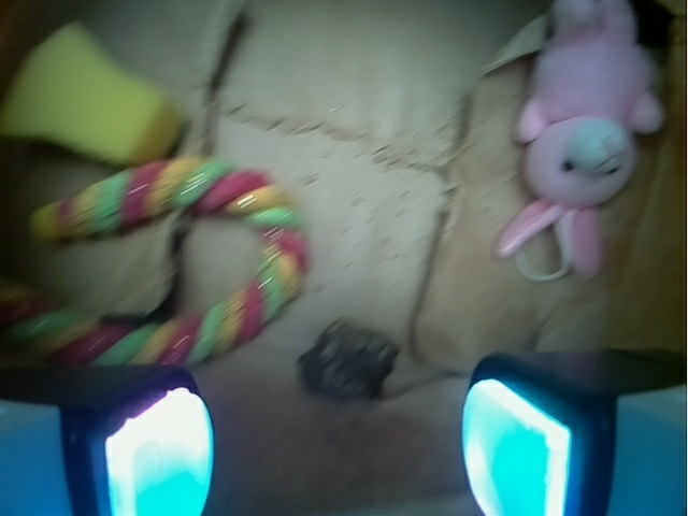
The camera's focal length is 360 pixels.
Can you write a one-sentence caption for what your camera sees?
A plush toy, a twisted striped cane, a foam-like piece and a dark lump lie on worn cardboard.

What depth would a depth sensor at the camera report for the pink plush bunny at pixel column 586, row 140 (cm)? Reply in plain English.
It's 12.1 centimeters away.

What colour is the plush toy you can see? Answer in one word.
Pink

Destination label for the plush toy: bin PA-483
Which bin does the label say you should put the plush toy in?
Bin PA-483

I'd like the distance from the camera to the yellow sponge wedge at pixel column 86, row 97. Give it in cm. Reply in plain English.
11.9 centimeters or so.

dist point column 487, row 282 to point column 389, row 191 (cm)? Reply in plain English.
Straight line: 6.0 centimeters.

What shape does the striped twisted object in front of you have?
Curved like a hook

